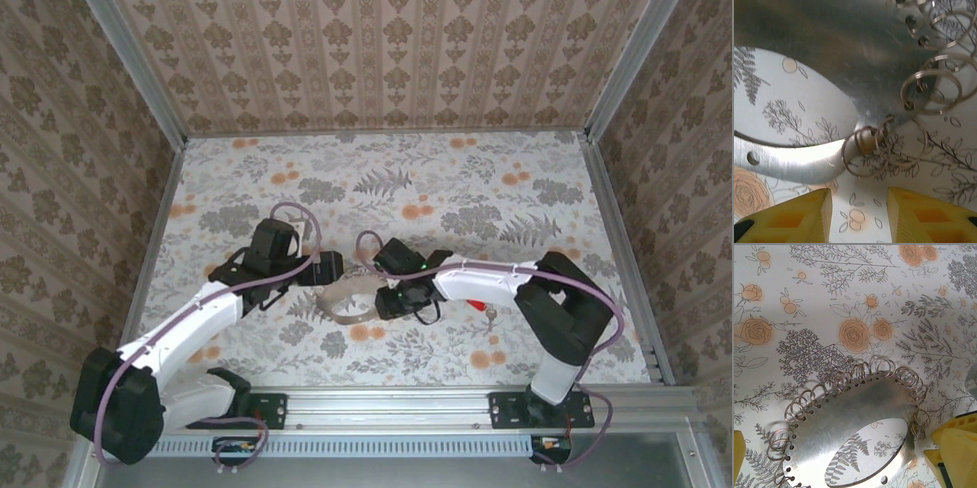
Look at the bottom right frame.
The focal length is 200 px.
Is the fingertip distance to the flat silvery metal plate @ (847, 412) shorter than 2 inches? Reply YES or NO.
NO
